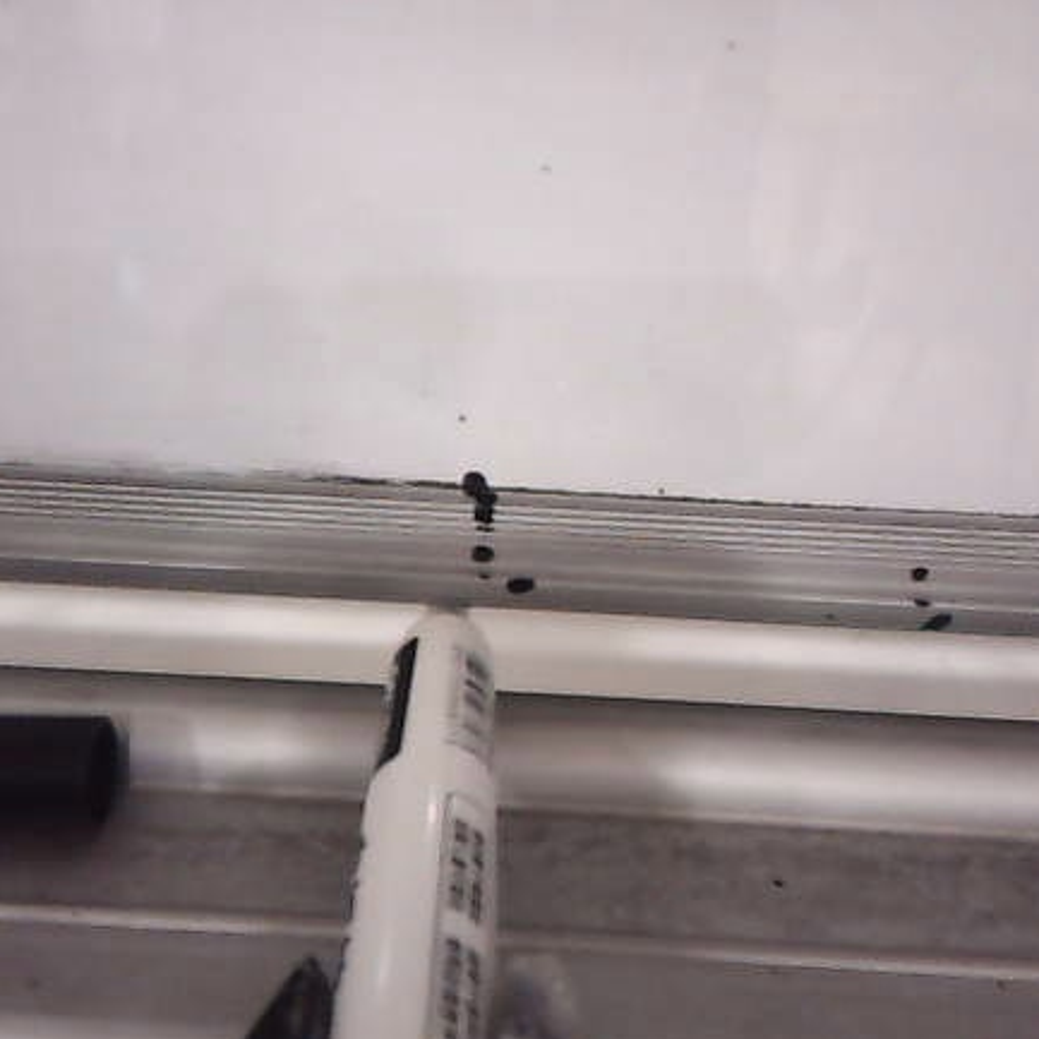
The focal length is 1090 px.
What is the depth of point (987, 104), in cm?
12.7
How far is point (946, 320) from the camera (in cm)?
13.9
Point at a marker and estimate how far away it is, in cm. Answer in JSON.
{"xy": [411, 999], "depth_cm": 9.1}
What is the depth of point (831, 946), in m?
0.14
